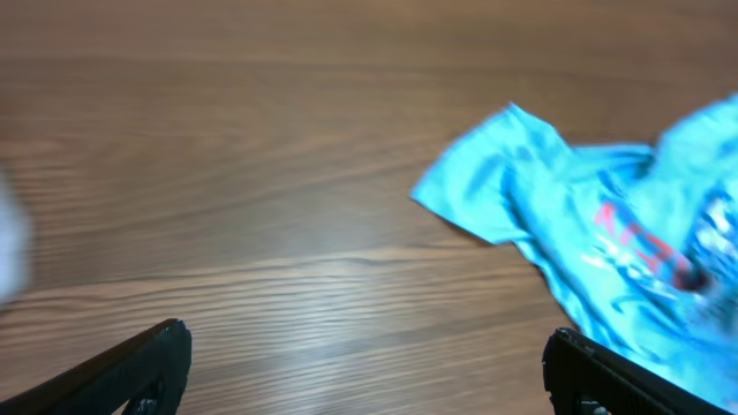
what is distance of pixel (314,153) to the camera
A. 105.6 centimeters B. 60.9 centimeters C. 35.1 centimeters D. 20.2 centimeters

C.

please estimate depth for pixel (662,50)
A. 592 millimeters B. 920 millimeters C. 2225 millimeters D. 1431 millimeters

A.

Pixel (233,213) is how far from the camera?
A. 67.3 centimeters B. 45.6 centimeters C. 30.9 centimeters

C.

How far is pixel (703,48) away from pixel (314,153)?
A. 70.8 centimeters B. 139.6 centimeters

A.

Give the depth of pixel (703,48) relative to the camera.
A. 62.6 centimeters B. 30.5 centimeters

A.

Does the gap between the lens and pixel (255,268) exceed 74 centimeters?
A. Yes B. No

B.

